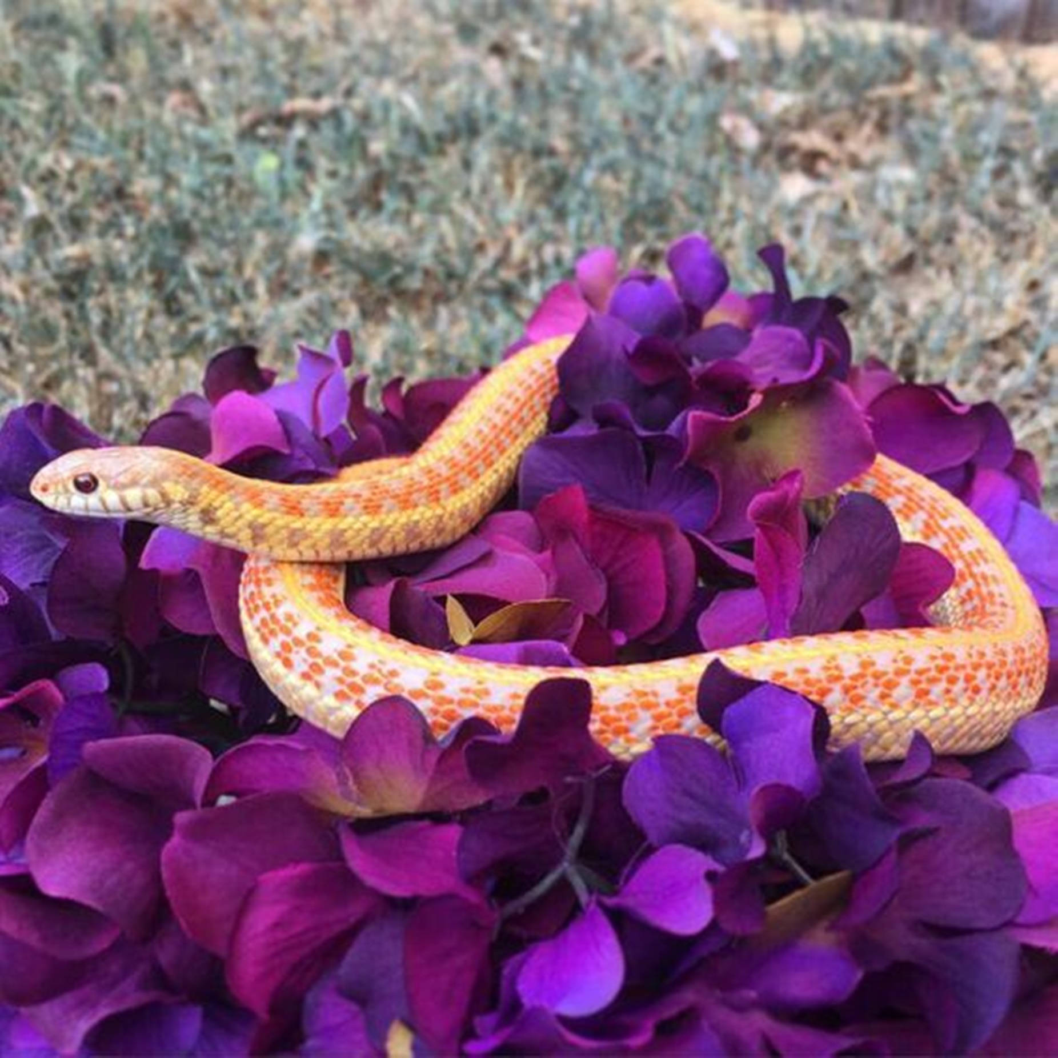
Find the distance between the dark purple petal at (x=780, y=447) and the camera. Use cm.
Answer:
42.9
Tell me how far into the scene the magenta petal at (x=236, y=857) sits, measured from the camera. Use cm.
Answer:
34.6
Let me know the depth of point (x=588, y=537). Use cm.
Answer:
40.4
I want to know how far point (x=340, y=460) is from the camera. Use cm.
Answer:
45.5
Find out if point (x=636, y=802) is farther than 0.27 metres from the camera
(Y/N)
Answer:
Y
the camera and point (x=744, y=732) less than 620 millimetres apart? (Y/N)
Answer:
Y
